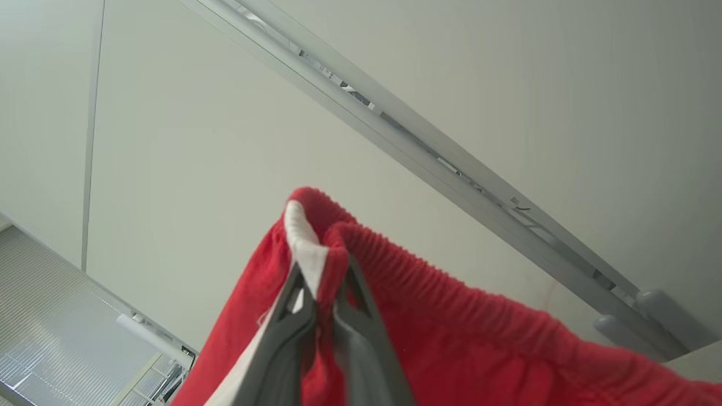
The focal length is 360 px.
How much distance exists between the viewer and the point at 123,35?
61.6 cm

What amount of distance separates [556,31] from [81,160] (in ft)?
3.06

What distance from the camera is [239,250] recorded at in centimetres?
81.1

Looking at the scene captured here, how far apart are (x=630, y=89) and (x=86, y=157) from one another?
991mm

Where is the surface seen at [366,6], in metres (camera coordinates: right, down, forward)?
(0.006, -0.257, 0.498)

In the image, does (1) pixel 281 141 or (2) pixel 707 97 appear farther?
(1) pixel 281 141

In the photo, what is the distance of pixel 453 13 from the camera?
0.48 meters

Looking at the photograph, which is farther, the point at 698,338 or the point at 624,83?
the point at 698,338

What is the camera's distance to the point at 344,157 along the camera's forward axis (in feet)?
2.03

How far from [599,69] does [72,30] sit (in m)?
0.83

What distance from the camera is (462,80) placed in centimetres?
51.7

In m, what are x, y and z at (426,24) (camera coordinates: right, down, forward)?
(0.082, -0.228, 0.493)

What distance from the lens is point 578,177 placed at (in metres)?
0.53

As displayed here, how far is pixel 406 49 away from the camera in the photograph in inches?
20.31

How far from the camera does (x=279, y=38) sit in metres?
0.54

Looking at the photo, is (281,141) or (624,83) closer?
(624,83)

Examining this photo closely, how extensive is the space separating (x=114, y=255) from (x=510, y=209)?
1.04 m

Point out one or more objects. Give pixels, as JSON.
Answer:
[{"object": "garment", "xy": [511, 379]}]
